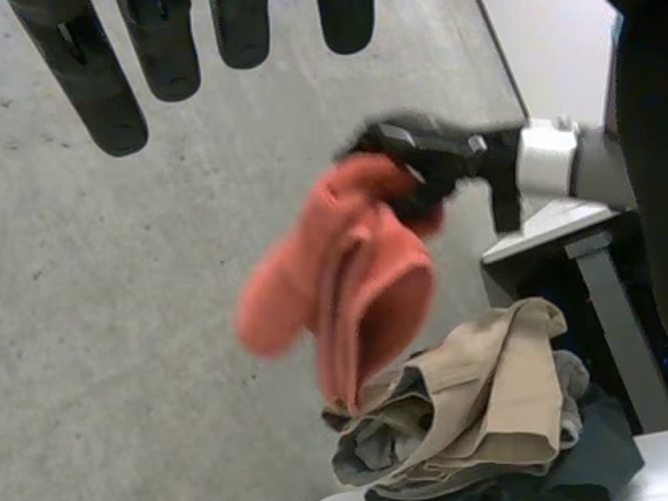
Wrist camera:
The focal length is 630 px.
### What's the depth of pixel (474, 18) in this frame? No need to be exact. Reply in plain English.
Pixel (474, 18) has a depth from the camera of 2.53 m.

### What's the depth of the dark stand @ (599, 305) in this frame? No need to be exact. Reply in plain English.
The dark stand @ (599, 305) has a depth from the camera of 1.65 m.

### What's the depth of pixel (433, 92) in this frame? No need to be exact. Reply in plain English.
Pixel (433, 92) has a depth from the camera of 1.90 m.

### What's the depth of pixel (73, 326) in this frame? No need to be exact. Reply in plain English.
Pixel (73, 326) has a depth from the camera of 0.74 m.

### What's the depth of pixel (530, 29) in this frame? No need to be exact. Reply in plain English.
Pixel (530, 29) has a depth from the camera of 2.50 m.

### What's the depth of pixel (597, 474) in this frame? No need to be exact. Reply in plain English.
Pixel (597, 474) has a depth from the camera of 0.52 m.

